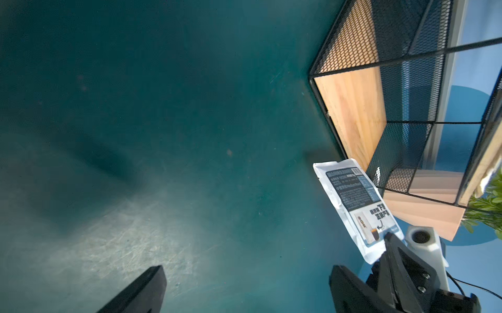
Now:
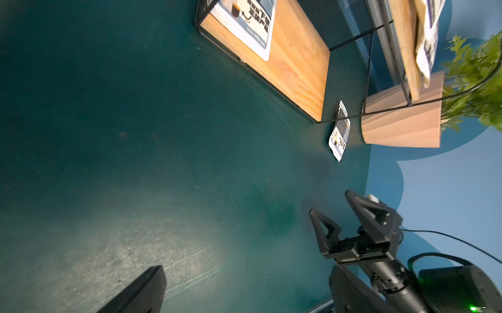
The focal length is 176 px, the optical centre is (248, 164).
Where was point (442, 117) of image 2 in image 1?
[463, 216]
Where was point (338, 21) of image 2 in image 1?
[398, 97]
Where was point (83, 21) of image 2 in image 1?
[243, 51]
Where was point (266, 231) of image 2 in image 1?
[288, 270]
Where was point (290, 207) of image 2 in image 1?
[312, 253]
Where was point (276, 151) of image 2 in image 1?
[320, 198]
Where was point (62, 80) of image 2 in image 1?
[212, 94]
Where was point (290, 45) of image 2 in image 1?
[364, 110]
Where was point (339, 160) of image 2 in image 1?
hidden
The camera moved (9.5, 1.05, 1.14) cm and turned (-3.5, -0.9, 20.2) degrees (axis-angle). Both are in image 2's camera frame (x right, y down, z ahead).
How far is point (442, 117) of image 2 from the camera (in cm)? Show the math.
Same point in image 1: (463, 216)
Lens distortion: small
Corrected for the turn = (463, 216) rotated by (3.5, 0.9, -20.2) degrees = (472, 127)
Shift in x = 472 − 442 = 30 px
Pixels from centre = 472 − 248 = 224 px
Depth = (focal length × move right − pixels from centre × move ahead) / shift = (176 × 9.5 − 224 × 1.14) / 30 = (1672 − 255.36) / 30 = 1416.64 / 30 = 47.2 cm
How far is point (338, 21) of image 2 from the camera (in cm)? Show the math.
Same point in image 1: (398, 97)
Lens distortion: small, but non-square pixels can throw off triangulation
Depth by eye ≈ 42.9 cm
